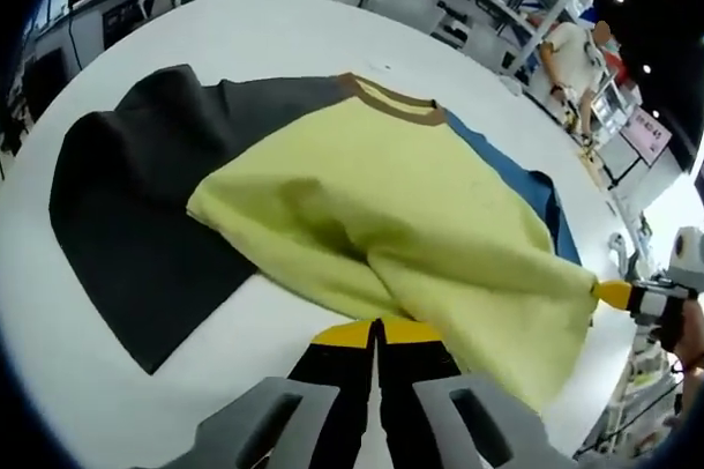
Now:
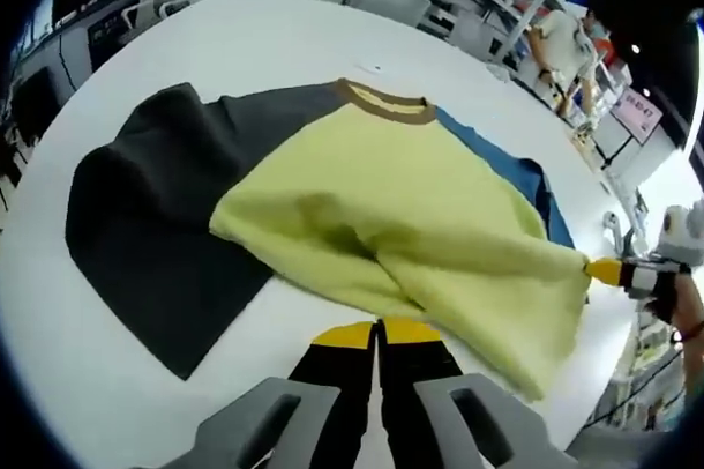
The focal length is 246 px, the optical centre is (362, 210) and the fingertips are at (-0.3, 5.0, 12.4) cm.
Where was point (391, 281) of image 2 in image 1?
[382, 286]
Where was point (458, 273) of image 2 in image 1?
[457, 283]
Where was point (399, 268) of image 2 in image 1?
[392, 273]
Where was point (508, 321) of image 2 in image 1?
[507, 339]
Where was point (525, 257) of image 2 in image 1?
[531, 271]
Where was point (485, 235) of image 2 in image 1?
[490, 244]
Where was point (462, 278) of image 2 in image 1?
[460, 290]
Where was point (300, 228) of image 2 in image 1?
[286, 219]
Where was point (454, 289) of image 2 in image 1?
[451, 300]
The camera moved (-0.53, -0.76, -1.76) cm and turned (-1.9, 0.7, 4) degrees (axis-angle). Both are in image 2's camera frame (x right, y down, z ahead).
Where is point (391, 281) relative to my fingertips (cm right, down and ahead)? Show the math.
Same point in image 1: (382, 286)
Lens distortion: small
Corrected for the turn = (382, 286) rotated by (1.9, -0.7, -4) degrees = (384, 276)
Parallax in x = 384 - 391 = -7 px, too small to triangulate
Estimated depth ≈ 14.9 cm
Right of the camera ≈ 1.8 cm
Down from the camera ≈ 4.5 cm
Offset = (right, down, depth) - fingertips = (1.8, 4.5, 14.9) - (-0.3, 5.0, 12.4) = (2.1, -0.5, 2.5) cm
Between the fingers? no
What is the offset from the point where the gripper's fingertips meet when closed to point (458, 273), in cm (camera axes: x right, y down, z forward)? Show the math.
Same point in image 1: (457, 283)
Lens distortion: small
Corrected for the turn = (457, 283) rotated by (1.9, -0.7, -4) degrees = (457, 267)
Parallax in y = 267 - 273 = -6 px, too small to triangulate
Estimated depth ≈ 15.3 cm
Right of the camera ≈ 6.5 cm
Down from the camera ≈ 4.3 cm
Offset = (right, down, depth) - fingertips = (6.5, 4.3, 15.3) - (-0.3, 5.0, 12.4) = (6.8, -0.7, 2.9) cm
Between the fingers? no
